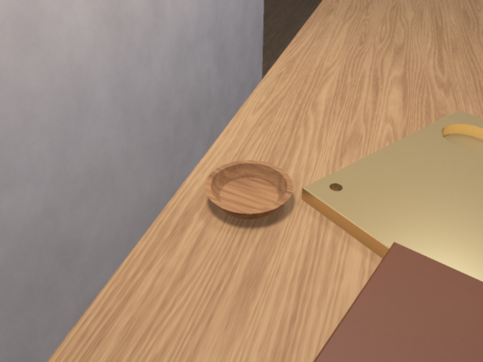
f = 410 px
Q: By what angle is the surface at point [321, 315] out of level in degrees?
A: about 0 degrees
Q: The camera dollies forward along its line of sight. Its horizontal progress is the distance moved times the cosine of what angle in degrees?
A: about 37 degrees
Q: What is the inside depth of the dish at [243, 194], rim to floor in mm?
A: about 8 mm
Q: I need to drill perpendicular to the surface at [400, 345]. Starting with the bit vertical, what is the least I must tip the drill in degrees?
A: about 0 degrees
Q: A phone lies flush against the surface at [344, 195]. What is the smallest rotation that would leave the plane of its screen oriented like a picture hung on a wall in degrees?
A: about 90 degrees
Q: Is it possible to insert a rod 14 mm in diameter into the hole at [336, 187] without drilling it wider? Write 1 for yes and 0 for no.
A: 0
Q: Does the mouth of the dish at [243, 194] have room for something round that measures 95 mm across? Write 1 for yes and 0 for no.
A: 0
